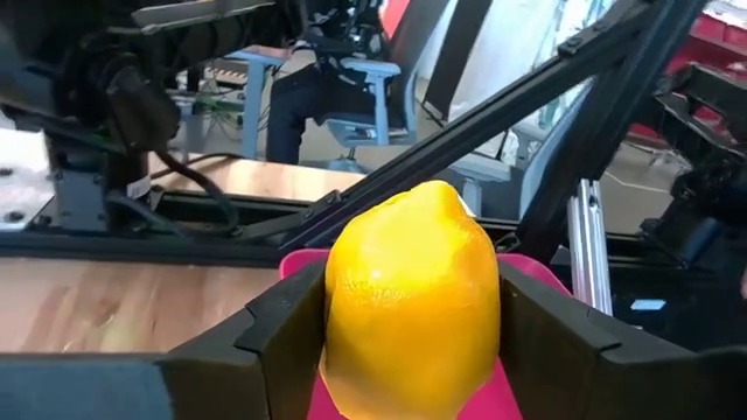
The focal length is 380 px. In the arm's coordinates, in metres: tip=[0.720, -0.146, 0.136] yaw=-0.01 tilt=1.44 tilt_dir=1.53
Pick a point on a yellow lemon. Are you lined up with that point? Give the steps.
Yellow lemon: at (413, 307)
Spot straight below the gripper: (410, 279)
Gap right in the image: about -0.005 m
Gap up in the image: about -0.027 m
Image right, in the arm's axes = (cos(yaw), sin(yaw)) = (cos(-0.01), sin(-0.01)) = (1.000, -0.010)
Image up, in the arm's axes = (-sin(yaw), cos(yaw)) = (0.010, 1.000)
Move = gap right * image right + gap up * image up = -0.005 * (1.000, -0.010) + (-0.027) * (0.010, 1.000) = (-0.005, -0.027) m
New position = tip + move = (0.720, -0.146) + (-0.005, -0.027) = (0.715, -0.173) m
Distance to move = sqrt((-0.005)^2 + (-0.027)^2) = 0.027 m
Lined up (within 0.02 m)? 0.027 >= 0.02, so no
